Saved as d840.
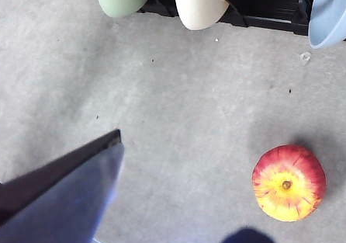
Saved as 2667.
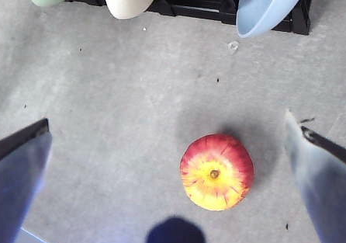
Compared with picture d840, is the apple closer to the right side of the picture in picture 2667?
No.

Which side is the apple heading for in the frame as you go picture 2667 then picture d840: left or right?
Right.

